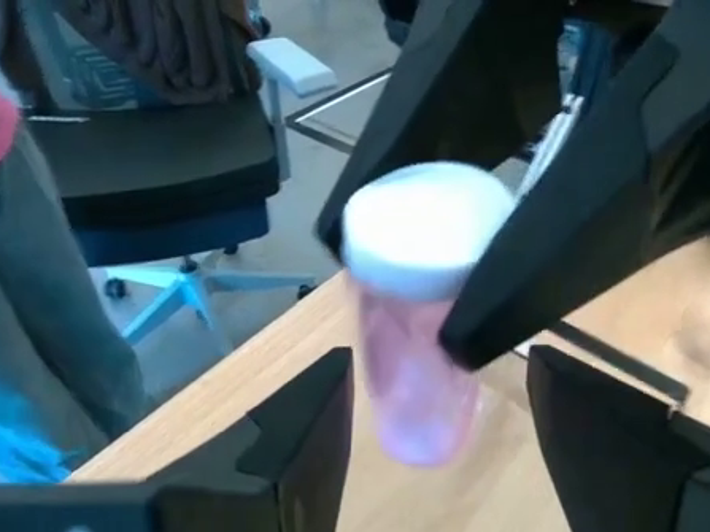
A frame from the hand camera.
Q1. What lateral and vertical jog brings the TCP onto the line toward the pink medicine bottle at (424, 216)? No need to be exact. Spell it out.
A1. left: one centimetre / up: four centimetres

